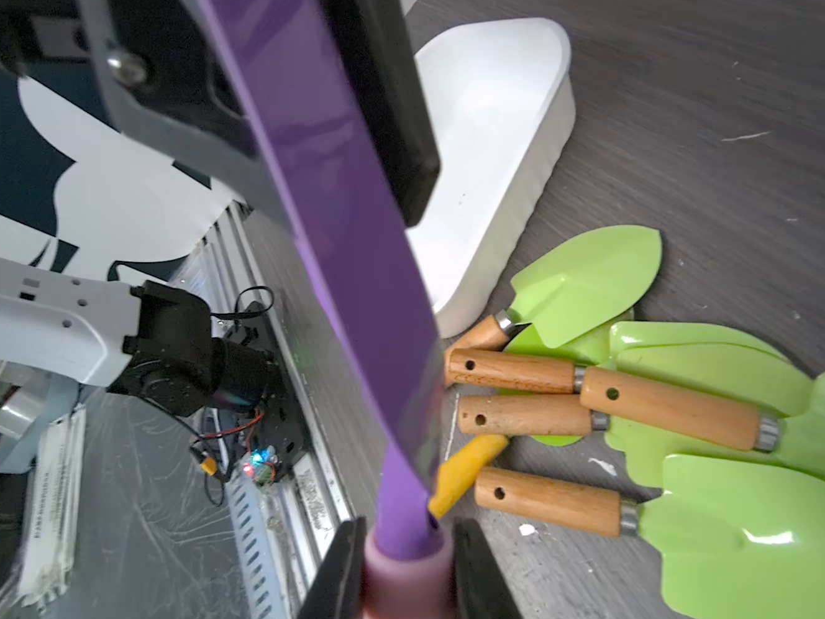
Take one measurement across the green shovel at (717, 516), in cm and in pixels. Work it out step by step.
Physical size ≈ 7.4 cm
Edges: (682, 613), (738, 462)
Size in pixels = √((738 − 682)² + (613 − 462)²) = 161 px
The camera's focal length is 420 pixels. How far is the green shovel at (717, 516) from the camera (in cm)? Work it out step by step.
Depth = focal length × physical size ÷ size in pixels = 420 × 7.4 ÷ 161 = 19.3 cm
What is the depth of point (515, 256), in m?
0.33
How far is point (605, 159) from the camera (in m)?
0.31
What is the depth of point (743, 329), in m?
0.23
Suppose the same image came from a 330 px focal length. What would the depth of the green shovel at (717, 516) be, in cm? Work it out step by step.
Depth = focal length × physical size ÷ size in pixels = 330 × 7.4 ÷ 161 = 15.2 cm
